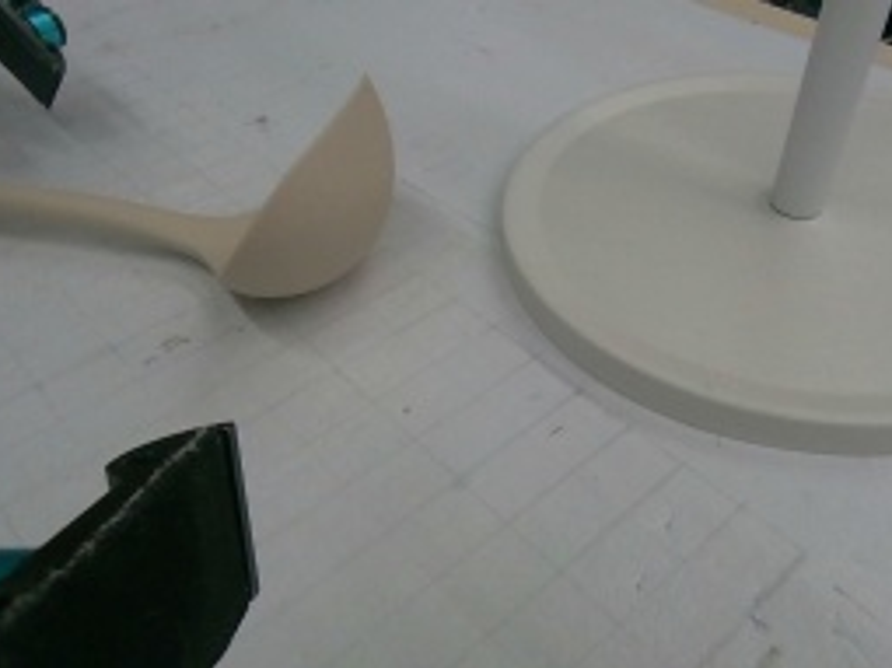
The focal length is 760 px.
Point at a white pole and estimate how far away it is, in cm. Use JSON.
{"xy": [830, 113], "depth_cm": 24.1}
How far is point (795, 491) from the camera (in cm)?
20.3
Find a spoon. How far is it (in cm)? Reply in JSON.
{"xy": [285, 250], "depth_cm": 23.1}
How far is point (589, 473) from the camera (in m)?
0.208
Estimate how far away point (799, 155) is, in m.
0.253
